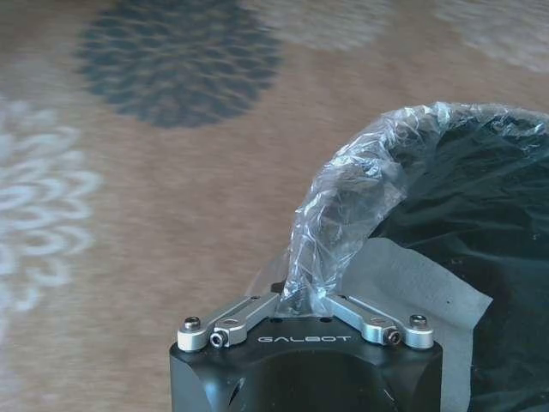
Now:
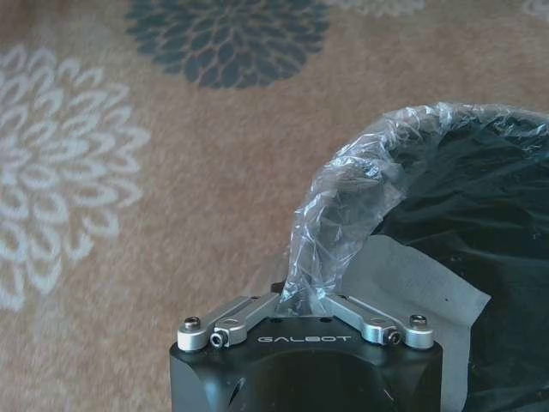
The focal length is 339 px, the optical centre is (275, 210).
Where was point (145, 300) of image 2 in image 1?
[93, 351]
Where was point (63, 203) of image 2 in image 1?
[10, 254]
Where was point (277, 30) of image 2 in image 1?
[229, 66]
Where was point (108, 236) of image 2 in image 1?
[57, 286]
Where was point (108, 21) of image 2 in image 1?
[59, 60]
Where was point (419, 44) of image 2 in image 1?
[368, 77]
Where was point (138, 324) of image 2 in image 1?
[86, 375]
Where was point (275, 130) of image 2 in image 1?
[226, 170]
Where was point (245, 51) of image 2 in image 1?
[196, 89]
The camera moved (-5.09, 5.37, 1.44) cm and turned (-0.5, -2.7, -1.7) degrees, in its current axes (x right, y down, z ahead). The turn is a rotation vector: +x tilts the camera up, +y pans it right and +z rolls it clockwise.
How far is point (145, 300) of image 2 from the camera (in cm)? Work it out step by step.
Match in image 1: (93, 351)
Lens distortion: small
Without the rotation = (93, 351) rotated by (0.5, 2.7, 1.7) degrees = (110, 339)
Shift in y = 339 - 300 = 39 px
Pixels from centre = 339 - 210 = 129 px
Depth = (focal length * move down - pixels from centre * move ahead) / shift = (339 * 5.37 - 129 * 1.44) / 39 = (1820.43 - 185.76) / 39 = 1634.67 / 39 = 41.9 cm
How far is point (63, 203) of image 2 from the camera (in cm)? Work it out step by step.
Match in image 1: (10, 254)
Lens distortion: small
Without the rotation = (10, 254) rotated by (0.5, 2.7, 1.7) degrees = (34, 242)
Shift in y = 242 - 203 = 39 px
Pixels from centre = 242 - 210 = 32 px
Depth = (focal length * move down - pixels from centre * move ahead) / shift = (339 * 5.37 - 32 * 1.44) / 39 = (1820.43 - 46.08) / 39 = 1774.35 / 39 = 45.5 cm
